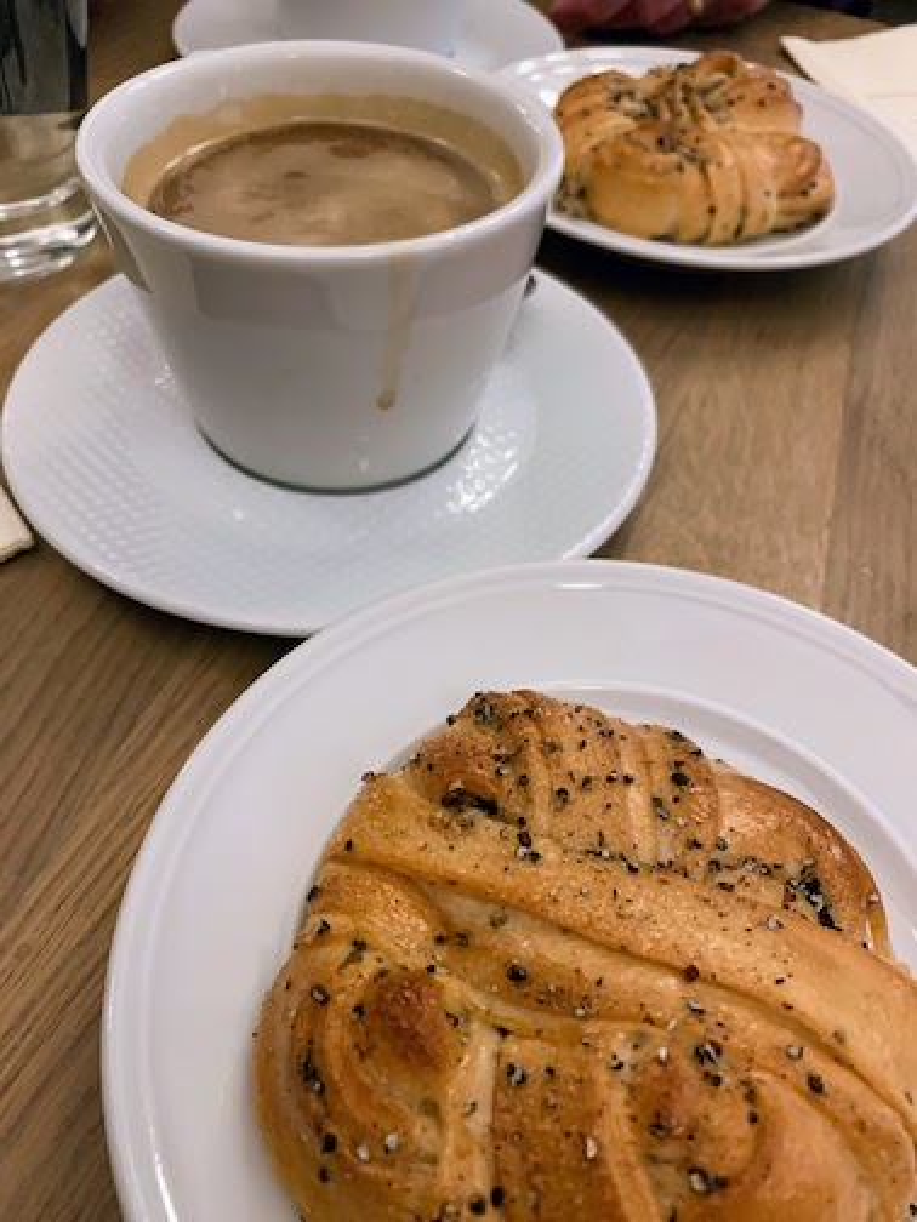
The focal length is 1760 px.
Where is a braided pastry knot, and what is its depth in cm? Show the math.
Pixel: (692, 153)
Opposite edges: (564, 139), (828, 168)
Span in pixels = √((828 - 564)² + (168 - 139)²) = 266 px
Real span ≈ 10.5 cm
Depth = focal length × real span / span in pixels = 1760 × 10.5 / 266 = 69.5 cm
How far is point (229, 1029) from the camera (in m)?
0.433
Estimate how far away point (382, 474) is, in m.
0.562
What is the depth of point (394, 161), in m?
0.585
